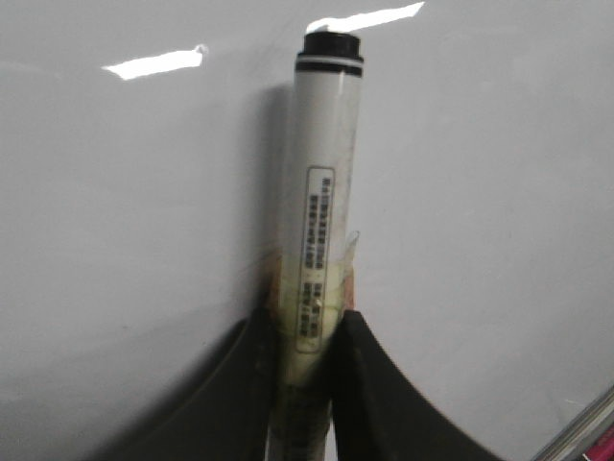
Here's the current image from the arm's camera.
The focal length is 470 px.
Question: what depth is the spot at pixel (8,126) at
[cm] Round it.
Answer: 9 cm.

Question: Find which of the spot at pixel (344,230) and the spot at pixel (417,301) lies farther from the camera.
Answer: The spot at pixel (417,301).

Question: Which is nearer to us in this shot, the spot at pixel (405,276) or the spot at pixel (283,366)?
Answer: The spot at pixel (283,366).

